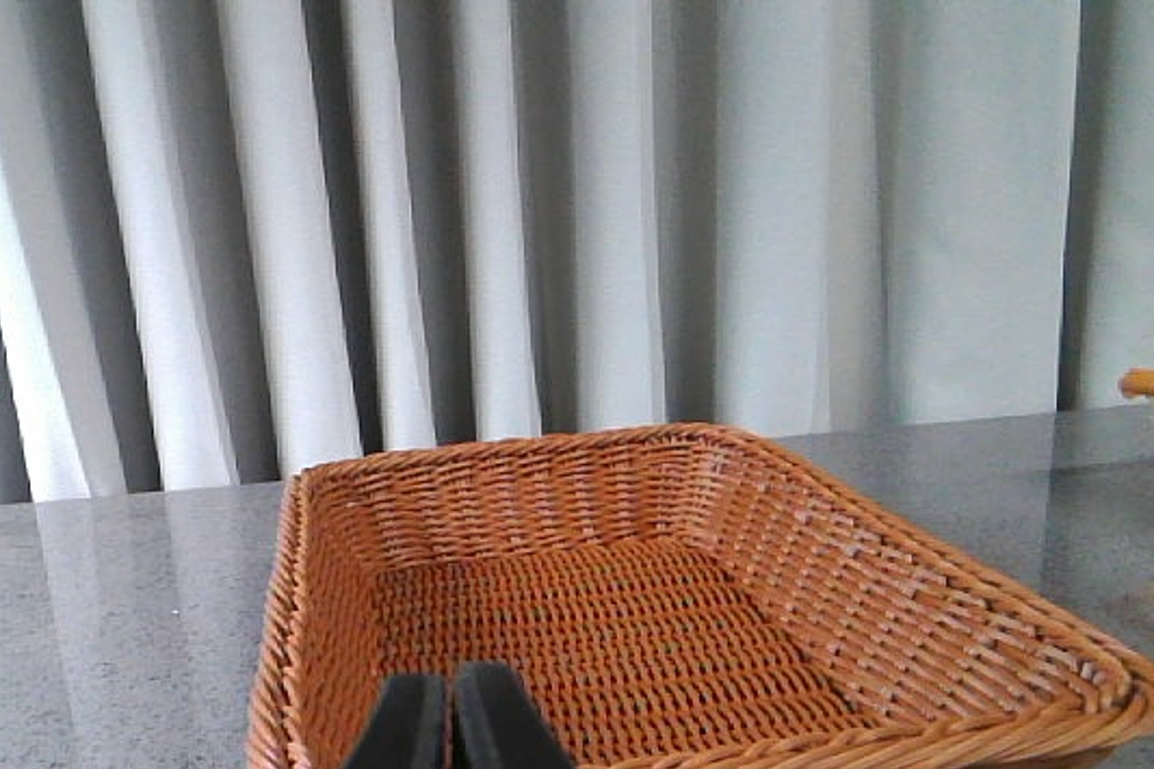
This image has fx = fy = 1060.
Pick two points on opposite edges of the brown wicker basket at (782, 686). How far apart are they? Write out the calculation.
Real size ≈ 26.9 cm
Endpoints: (273, 577), (1105, 755)
Apparent size = √((1105 − 273)² + (755 − 577)²) = 851 px
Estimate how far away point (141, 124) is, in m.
0.697
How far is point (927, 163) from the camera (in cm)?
73.2
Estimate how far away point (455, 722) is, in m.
0.104
